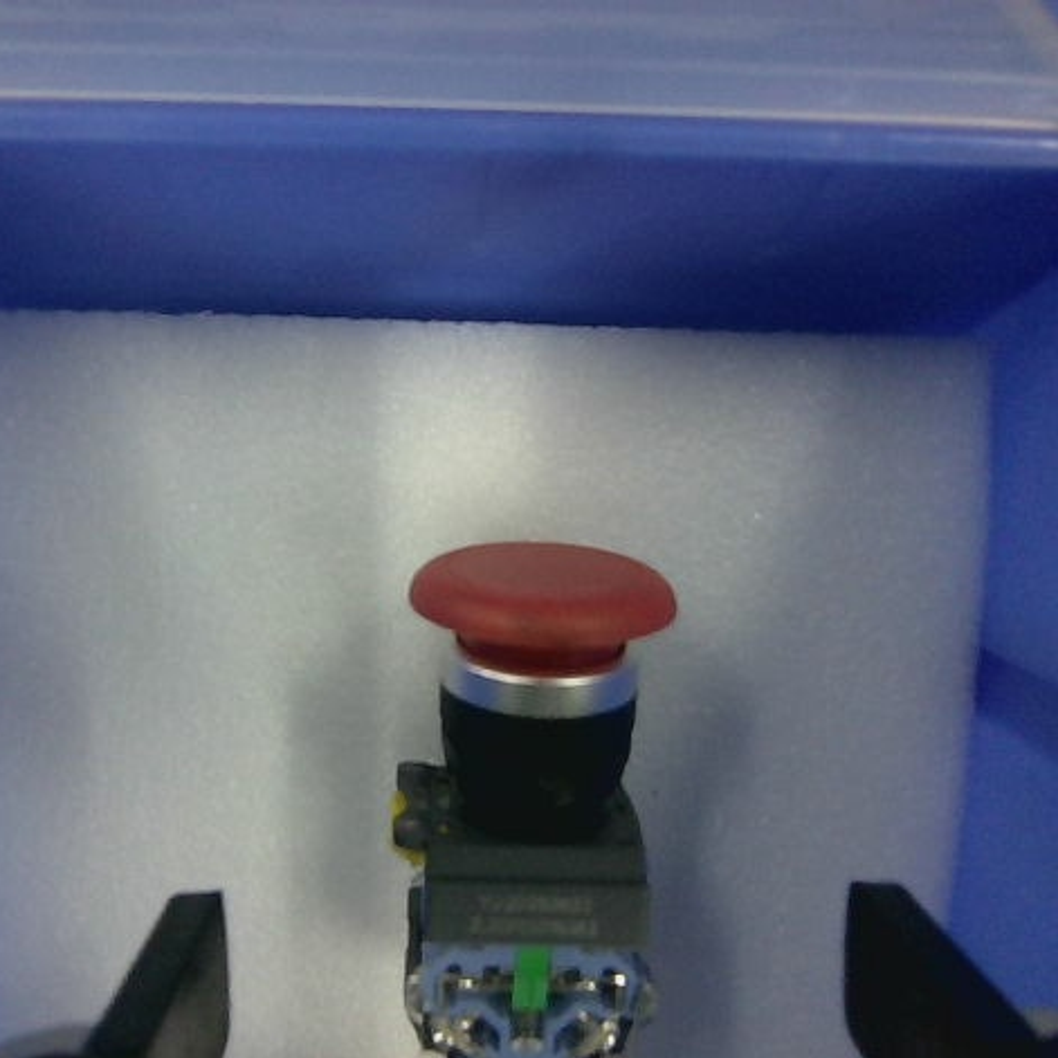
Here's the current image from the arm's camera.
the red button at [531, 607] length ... 41mm
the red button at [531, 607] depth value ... 154mm
